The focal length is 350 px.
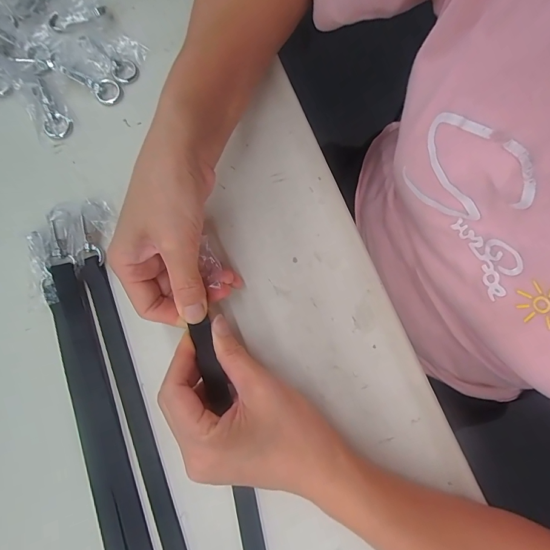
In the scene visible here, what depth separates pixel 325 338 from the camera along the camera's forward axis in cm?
27.7

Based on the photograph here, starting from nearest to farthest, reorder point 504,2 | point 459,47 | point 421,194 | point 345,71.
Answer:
point 504,2, point 459,47, point 421,194, point 345,71

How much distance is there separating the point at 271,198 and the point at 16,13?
290 millimetres

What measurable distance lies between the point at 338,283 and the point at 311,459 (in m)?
0.132

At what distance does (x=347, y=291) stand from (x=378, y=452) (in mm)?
123

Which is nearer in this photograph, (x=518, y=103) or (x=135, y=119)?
(x=518, y=103)

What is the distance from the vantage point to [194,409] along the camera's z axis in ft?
0.675

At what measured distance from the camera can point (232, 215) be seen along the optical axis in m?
0.293

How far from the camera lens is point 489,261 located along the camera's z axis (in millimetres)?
236

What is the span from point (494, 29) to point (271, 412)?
0.243m

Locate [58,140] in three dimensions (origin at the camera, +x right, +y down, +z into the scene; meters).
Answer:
(-0.191, -0.119, 0.305)

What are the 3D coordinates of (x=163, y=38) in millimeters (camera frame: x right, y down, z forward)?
(-103, -220, 322)

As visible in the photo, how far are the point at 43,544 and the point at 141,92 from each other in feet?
1.847

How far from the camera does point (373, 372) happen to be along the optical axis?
271 mm

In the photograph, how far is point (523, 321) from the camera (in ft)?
0.714

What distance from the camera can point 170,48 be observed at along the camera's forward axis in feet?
1.058

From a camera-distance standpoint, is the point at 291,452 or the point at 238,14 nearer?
the point at 291,452

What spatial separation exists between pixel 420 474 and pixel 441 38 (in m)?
0.297

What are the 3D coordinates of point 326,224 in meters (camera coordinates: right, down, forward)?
(0.043, -0.042, 0.290)

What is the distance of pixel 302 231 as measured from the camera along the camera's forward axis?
0.955 ft

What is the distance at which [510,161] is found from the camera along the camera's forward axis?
0.190 meters

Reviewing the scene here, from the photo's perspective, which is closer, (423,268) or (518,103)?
(518,103)

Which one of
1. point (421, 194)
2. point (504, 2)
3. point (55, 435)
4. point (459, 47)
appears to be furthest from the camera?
point (55, 435)
